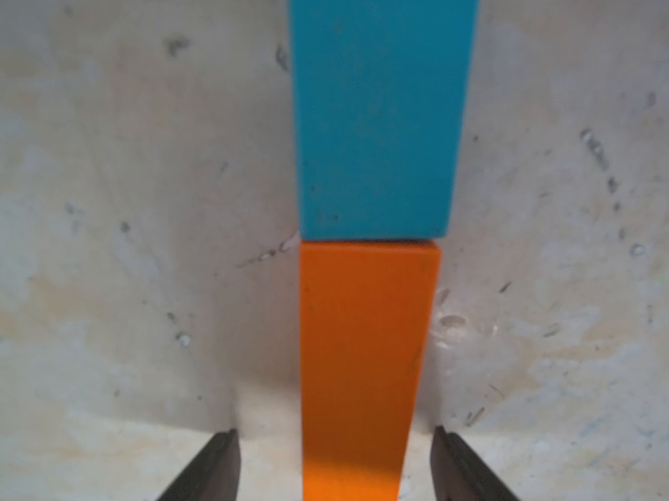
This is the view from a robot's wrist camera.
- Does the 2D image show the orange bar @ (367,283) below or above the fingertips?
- above
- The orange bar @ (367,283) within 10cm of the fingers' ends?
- yes
